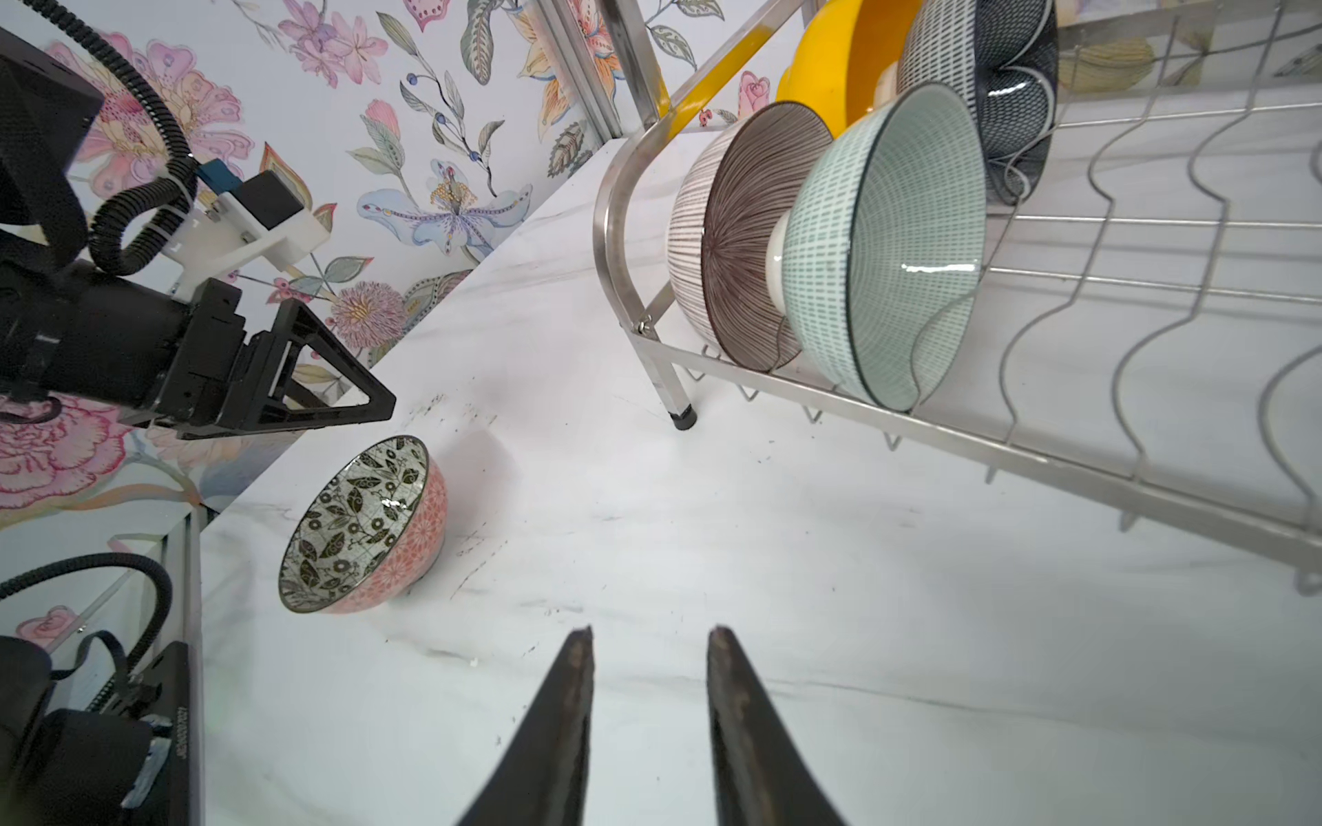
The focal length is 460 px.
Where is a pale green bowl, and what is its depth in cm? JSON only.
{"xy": [888, 216], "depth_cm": 21.3}
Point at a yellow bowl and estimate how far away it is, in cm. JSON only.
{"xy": [851, 44], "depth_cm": 22.2}
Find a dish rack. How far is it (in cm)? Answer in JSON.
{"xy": [1062, 290], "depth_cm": 25.4}
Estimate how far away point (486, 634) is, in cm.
27.8
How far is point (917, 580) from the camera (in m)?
0.202
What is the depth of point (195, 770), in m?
0.308
